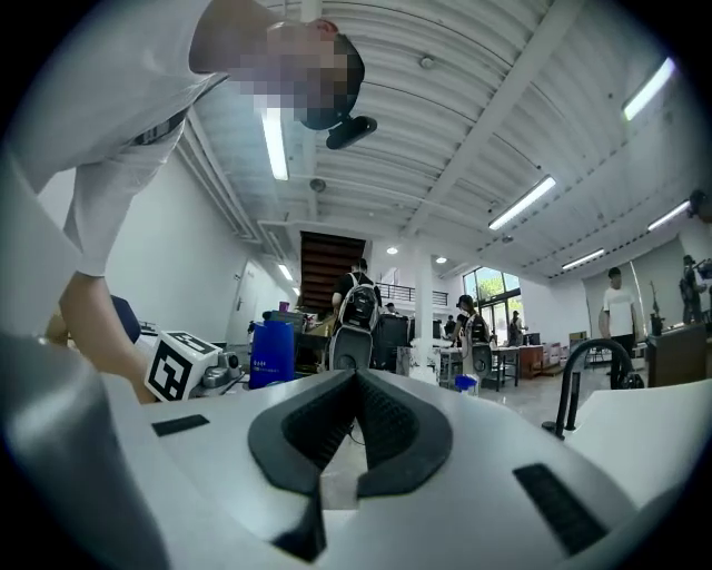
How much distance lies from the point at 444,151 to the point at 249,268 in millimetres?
4312

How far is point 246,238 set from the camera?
3038mm

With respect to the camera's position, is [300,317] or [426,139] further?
[300,317]

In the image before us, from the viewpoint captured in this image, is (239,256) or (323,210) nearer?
(323,210)

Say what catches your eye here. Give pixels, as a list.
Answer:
- black curved faucet [565,381]

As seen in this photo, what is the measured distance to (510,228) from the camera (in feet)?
7.988

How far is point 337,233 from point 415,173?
63.18 inches

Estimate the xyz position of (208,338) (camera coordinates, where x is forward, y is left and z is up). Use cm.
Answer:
(234.2, 262.9, -97.6)

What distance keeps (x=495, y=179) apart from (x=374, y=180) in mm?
1680

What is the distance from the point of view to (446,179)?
69.27 inches

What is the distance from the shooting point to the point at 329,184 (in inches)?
86.34

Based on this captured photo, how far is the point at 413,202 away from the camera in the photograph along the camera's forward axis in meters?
2.377

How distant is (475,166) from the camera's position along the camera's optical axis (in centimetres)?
158.1

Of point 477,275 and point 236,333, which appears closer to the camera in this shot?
point 236,333

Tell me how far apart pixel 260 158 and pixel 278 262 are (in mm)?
2806

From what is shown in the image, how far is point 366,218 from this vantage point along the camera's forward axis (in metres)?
2.894

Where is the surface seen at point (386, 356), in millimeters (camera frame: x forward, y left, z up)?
(2523, -476, -1153)

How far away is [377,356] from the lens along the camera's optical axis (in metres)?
2.475
